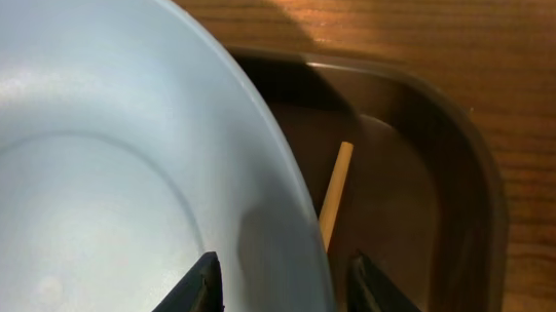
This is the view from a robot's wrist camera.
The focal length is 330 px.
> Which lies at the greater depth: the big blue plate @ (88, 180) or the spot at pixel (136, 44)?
the big blue plate @ (88, 180)
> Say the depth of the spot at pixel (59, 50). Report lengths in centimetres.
11.6 cm
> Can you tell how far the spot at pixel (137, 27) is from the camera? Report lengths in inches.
3.9 in
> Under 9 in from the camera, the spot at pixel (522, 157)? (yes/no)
yes
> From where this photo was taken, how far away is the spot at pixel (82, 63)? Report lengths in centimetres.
11.6 cm
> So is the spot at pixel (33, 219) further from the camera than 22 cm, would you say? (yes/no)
no
